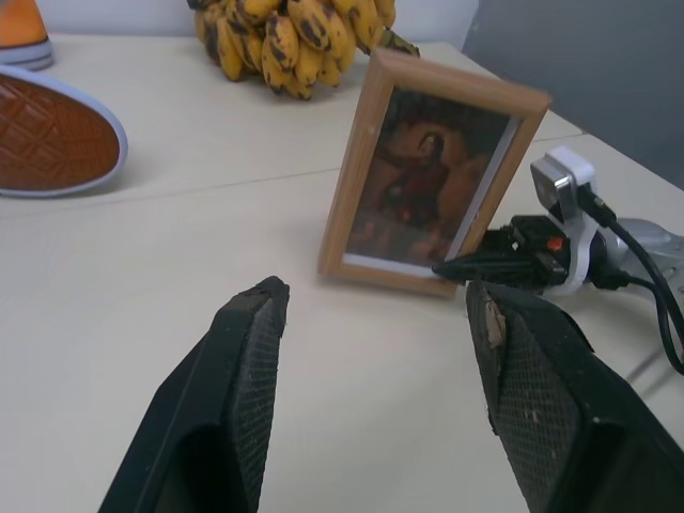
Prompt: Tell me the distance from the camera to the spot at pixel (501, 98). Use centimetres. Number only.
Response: 24.4

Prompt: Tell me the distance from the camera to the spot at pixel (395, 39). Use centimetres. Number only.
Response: 64.9

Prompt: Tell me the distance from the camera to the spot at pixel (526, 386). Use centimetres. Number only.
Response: 7.2

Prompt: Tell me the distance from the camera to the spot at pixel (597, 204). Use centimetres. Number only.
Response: 27.2

